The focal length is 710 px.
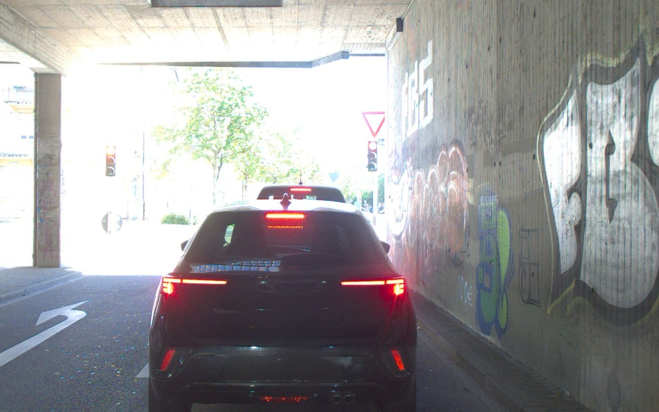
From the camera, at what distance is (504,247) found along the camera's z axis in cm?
734

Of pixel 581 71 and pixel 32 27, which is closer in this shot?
pixel 581 71

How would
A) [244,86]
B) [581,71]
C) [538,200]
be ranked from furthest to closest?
[244,86], [538,200], [581,71]

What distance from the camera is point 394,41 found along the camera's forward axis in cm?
1444

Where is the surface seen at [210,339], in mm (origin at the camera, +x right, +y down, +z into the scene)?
(-714, 767, 4259)

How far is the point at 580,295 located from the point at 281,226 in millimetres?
2379

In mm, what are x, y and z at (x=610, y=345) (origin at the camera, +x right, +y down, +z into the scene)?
(1957, 922, 4977)

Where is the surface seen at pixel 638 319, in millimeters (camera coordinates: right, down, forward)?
(1979, 693, 4580)

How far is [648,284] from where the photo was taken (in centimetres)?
444

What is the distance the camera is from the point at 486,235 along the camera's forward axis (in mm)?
8036

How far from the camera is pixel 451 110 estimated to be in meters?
9.74

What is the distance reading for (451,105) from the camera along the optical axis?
972 centimetres

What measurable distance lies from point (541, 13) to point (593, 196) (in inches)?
75.8

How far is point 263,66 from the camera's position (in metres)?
17.6

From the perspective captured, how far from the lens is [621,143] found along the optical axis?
4.79 m

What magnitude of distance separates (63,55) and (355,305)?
12.9 meters

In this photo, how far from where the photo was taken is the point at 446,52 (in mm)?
10015

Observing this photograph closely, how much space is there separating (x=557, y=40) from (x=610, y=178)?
4.92 ft

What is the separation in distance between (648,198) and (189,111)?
57125mm

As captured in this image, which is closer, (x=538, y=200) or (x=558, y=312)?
(x=558, y=312)

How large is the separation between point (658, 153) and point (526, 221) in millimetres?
2400

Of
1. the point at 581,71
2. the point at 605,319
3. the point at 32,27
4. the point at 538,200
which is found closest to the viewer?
the point at 605,319

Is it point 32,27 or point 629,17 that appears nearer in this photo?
point 629,17
